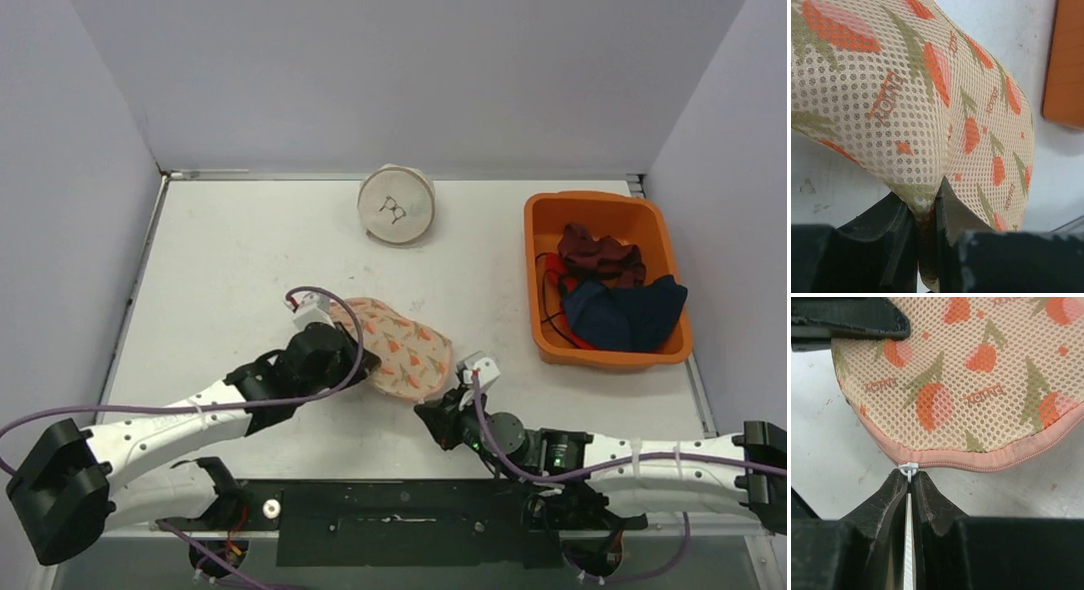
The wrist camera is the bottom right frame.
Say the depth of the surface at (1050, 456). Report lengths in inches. 9.2 in
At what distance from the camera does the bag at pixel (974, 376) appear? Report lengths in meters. 0.154 m
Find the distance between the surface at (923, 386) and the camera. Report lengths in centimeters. 15.6 cm
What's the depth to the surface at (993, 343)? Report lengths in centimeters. 16.2 cm
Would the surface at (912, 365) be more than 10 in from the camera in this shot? no
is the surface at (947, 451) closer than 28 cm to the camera yes
